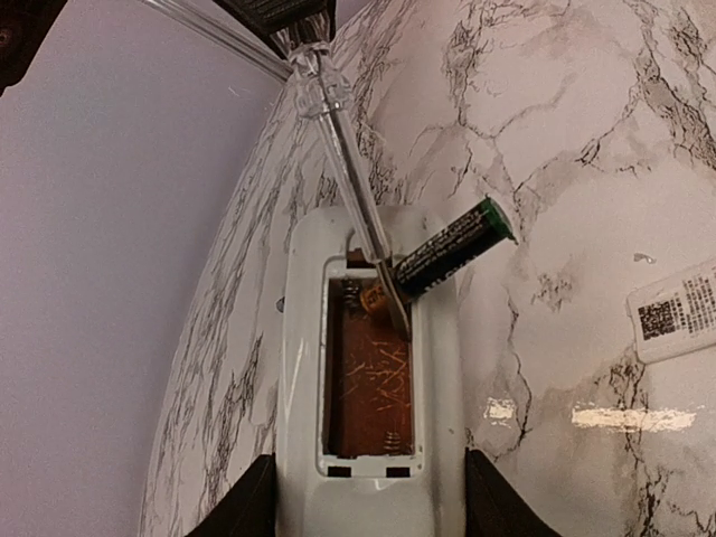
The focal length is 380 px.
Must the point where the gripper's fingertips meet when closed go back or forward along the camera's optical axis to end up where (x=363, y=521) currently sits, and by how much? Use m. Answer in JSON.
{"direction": "back", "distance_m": 0.020}

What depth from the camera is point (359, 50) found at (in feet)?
1.37

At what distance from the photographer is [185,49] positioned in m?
0.62

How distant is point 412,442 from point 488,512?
0.97 inches

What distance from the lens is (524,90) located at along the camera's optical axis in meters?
0.17

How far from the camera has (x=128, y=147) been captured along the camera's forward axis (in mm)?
544

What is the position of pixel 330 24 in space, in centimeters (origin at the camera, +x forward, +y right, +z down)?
(7.0, -0.8, -5.6)

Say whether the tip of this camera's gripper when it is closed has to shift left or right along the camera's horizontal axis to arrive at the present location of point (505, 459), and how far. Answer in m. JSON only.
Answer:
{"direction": "right", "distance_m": 0.047}

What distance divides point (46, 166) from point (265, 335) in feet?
1.71

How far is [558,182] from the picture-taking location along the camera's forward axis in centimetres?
13.8

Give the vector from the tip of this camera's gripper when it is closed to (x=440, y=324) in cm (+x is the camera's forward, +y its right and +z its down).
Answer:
(0.2, 1.8, -4.1)

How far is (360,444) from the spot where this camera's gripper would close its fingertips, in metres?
0.01

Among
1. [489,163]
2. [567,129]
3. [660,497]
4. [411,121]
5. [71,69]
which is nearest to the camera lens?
[660,497]

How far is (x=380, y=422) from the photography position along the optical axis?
0.09 metres

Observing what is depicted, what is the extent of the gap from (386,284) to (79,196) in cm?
62.7

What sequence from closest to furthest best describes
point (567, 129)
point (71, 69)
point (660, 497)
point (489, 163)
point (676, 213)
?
point (660, 497), point (676, 213), point (567, 129), point (489, 163), point (71, 69)

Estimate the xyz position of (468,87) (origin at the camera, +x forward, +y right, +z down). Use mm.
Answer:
(212, 65, -119)

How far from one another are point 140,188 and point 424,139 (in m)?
0.54

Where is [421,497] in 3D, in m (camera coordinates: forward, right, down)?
(0.075, 0.013, 0.050)

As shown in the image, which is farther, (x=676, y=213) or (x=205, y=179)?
(x=205, y=179)

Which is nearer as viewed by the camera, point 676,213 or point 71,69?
point 676,213

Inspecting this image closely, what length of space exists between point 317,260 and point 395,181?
146mm

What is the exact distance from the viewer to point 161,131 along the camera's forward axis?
58.5 centimetres

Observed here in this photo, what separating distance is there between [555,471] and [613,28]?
0.663 ft

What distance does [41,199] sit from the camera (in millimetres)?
442

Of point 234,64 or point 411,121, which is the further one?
point 234,64

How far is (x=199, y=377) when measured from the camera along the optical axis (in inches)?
15.54
